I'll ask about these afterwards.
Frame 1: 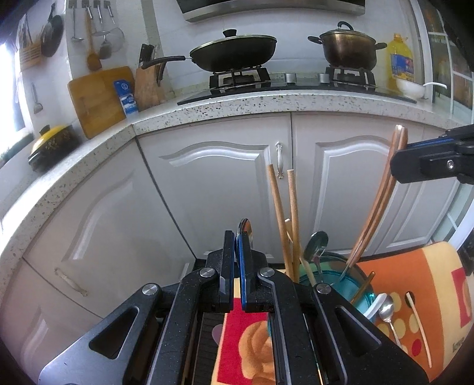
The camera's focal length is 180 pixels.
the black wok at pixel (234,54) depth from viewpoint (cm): 46.1
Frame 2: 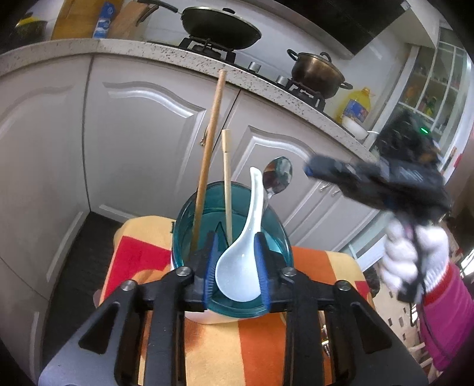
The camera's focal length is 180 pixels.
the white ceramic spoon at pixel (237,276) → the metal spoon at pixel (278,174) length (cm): 9.5
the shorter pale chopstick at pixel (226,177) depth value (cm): 17.0
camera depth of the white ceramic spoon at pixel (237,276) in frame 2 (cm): 11.3
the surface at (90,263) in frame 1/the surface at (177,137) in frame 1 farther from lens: surface at (177,137) in frame 1
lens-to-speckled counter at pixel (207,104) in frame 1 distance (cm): 38.3
